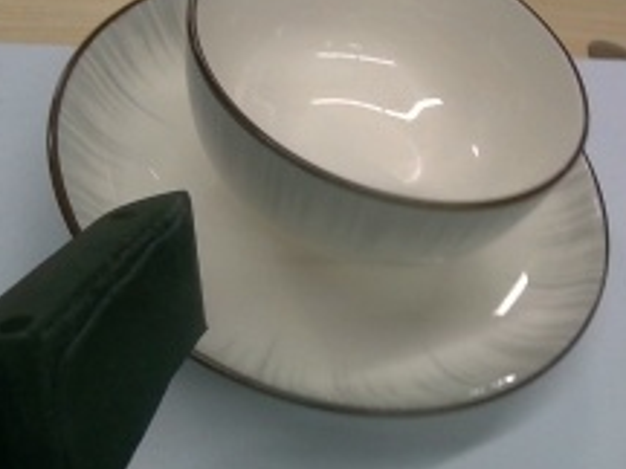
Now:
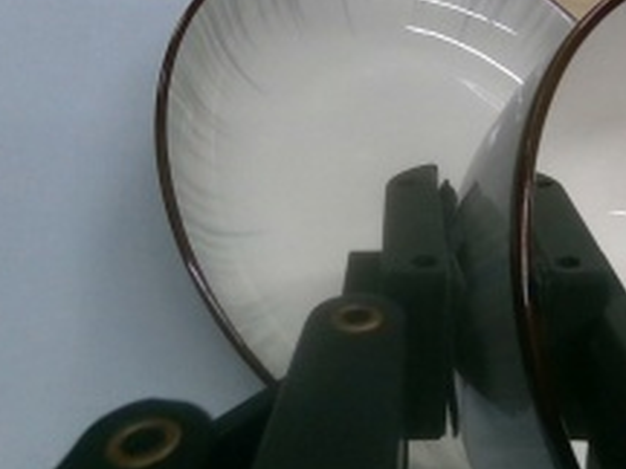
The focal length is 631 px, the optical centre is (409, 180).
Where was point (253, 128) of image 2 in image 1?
[153, 150]
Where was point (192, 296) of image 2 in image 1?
hidden
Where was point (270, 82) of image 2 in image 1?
[167, 111]
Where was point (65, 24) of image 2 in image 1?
out of view
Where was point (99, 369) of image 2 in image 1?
hidden
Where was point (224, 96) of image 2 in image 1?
[121, 126]
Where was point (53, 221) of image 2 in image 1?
out of view
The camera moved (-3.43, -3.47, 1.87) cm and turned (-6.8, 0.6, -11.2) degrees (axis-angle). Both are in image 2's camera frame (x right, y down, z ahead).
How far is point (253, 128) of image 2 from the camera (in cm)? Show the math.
Same point in image 1: (153, 150)
Lens distortion: small
With the camera's turn undone = (153, 150) rotated by (6.8, -0.6, 11.2) degrees = (159, 23)
Parallax in y = 23 - 128 = -105 px
Pixels from centre = 23 - 180 = -157 px
Depth = (focal length · move down - pixels from centre · move ahead) / parallax = (631 · (-3.47) - (-157) · 1.87) / (-105) = (-2189.57 - (-293.59)) / (-105) = -1895.98 / (-105) = 18.1 cm
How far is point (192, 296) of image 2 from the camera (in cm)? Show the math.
Same point in image 1: hidden, so can't triangulate
Estimated depth ≈ 16.0 cm
